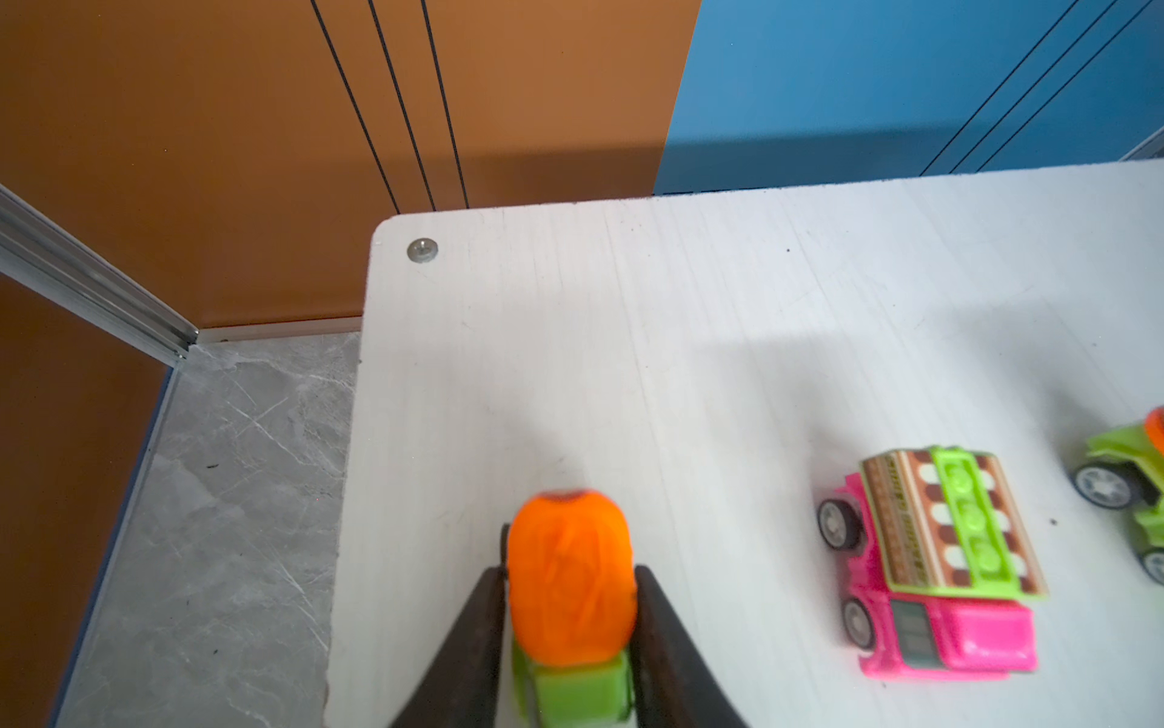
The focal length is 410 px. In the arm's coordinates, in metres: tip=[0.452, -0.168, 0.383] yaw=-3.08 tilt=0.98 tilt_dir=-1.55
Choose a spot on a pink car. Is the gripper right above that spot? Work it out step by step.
Pink car: at (927, 638)
Spot straight below the gripper: (564, 591)
Offset right in the image ≈ 0.081 m
Offset up in the image ≈ -0.009 m
Image right, in the arm's axes = (cos(yaw), sin(yaw)) = (cos(-3.08), sin(-3.08)) = (-0.998, -0.062)
Image up, in the arm's axes = (-sin(yaw), cos(yaw)) = (0.062, -0.998)
Move = offset right × image right + offset up × image up = 0.081 × (-0.998, -0.062) + (-0.009) × (0.062, -0.998) = (-0.081, 0.004) m
Target = tip + move = (0.452, -0.168) + (-0.081, 0.004) = (0.371, -0.164) m
Length of the move = √((-0.081)² + 0.004²) = 0.081 m
Lined up (within 0.02 m)? 0.081 ≥ 0.02, so no
